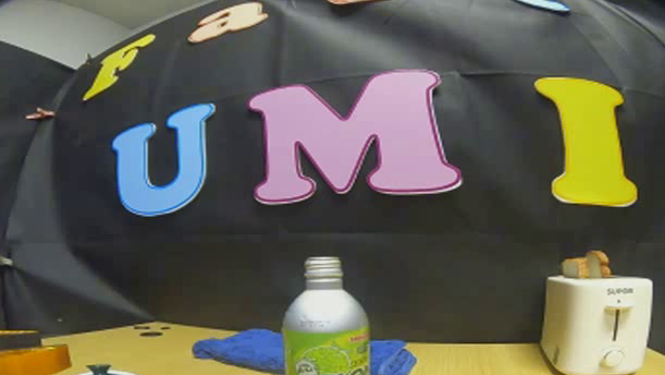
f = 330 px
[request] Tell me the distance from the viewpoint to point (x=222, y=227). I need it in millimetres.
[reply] 644 millimetres
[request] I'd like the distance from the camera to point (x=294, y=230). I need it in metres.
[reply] 0.599 metres
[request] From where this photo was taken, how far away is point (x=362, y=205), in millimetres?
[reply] 567 millimetres
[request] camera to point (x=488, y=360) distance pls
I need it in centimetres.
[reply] 40.1 centimetres
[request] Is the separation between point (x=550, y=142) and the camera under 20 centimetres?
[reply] no
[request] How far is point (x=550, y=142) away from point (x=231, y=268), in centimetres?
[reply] 68.4 centimetres
